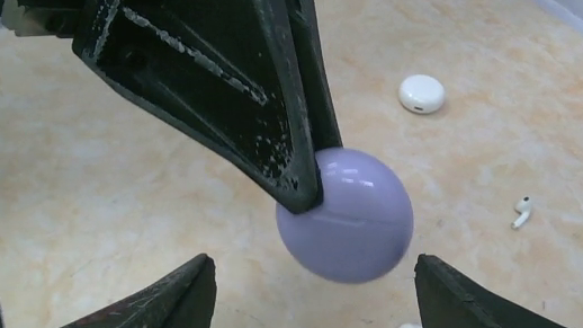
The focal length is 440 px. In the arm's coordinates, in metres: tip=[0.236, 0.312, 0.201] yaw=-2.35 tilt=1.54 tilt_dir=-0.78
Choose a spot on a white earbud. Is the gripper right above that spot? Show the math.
White earbud: at (525, 205)
Where the gripper would land: (319, 267)
Error right in the picture ~ 0.194 m
Error up in the picture ~ 0.166 m
Picture right, in the arm's axes = (cos(yaw), sin(yaw)) = (cos(-2.35), sin(-2.35)) = (-0.703, -0.711)
Picture up, in the arm's axes = (-sin(yaw), cos(yaw)) = (0.711, -0.703)
Move = error right * picture right + error up * picture up = 0.194 * (-0.703, -0.711) + 0.166 * (0.711, -0.703) = (-0.018, -0.255) m
Target = tip + move = (0.236, 0.312) + (-0.018, -0.255) = (0.218, 0.057) m
Distance to move = sqrt((-0.018)**2 + (-0.255)**2) = 0.256 m
Lined up (within 0.02 m)? 0.256 >= 0.02, so no
